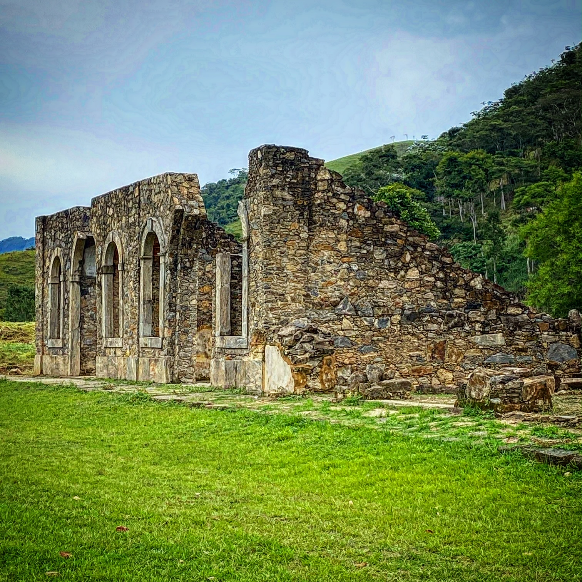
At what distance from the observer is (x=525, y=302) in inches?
1551

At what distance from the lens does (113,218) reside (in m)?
20.8

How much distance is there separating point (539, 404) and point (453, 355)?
17.2 ft

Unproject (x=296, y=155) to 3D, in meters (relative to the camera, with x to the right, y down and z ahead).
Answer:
(0.11, -2.50, 14.69)

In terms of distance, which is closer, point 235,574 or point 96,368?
point 235,574

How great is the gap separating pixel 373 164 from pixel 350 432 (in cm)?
6115

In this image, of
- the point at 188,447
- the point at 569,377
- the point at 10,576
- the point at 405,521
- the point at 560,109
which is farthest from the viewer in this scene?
the point at 560,109

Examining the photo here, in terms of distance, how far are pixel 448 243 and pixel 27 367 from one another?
33652 millimetres

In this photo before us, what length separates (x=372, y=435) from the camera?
7914 millimetres

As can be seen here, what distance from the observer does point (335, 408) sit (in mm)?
10219

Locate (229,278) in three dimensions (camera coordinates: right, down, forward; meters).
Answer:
(-1.32, -0.27, 17.11)

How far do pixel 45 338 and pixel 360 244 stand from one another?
1299 cm

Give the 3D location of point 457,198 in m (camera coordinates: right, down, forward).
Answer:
(12.91, -7.18, 61.62)

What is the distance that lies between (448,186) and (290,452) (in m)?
56.2

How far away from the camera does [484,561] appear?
435 centimetres

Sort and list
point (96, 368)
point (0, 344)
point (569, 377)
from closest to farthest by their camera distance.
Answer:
1. point (569, 377)
2. point (96, 368)
3. point (0, 344)

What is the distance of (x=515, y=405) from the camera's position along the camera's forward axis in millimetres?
8922

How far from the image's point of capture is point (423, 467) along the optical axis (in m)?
6.47

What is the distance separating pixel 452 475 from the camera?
6152 mm

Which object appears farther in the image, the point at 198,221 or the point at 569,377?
the point at 198,221

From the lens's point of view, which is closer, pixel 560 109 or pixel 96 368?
pixel 96 368

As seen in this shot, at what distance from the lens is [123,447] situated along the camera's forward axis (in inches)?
333

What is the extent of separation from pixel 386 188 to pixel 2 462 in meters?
45.2
